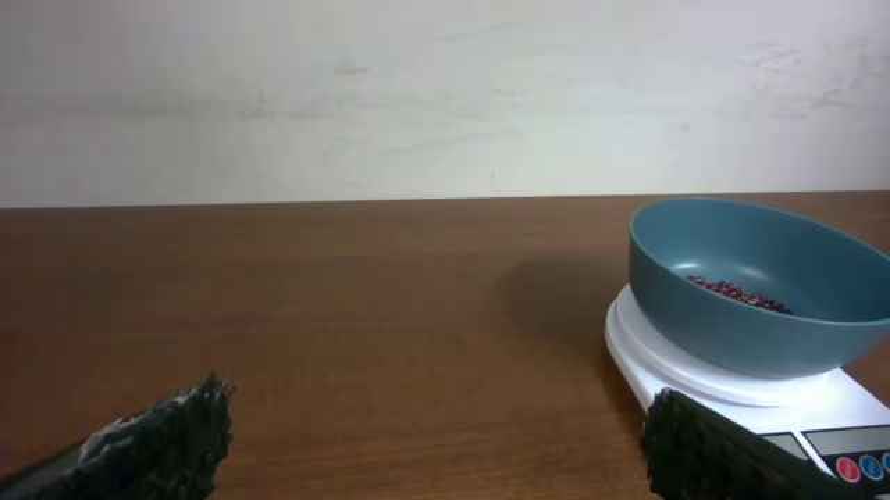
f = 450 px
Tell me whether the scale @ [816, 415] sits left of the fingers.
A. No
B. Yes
A
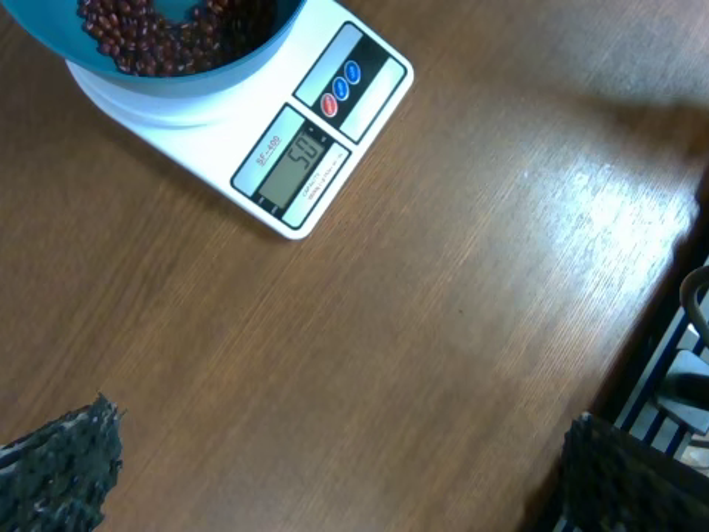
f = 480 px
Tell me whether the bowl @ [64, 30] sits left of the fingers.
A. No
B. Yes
B
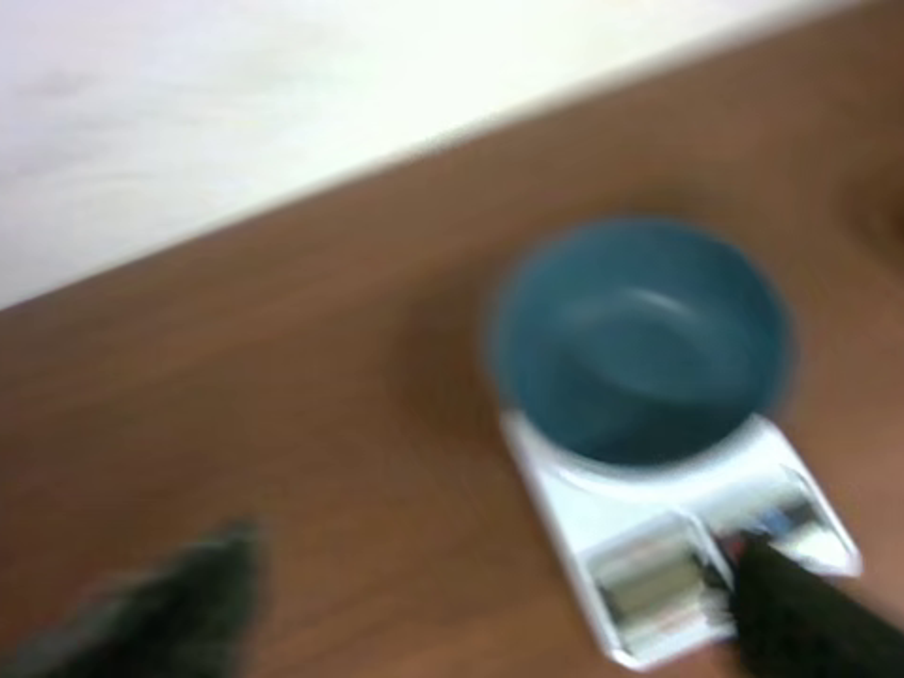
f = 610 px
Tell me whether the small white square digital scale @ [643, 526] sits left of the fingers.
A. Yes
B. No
B
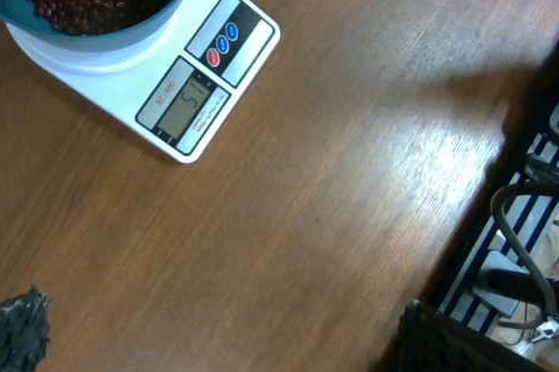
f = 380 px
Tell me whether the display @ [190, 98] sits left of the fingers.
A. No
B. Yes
B
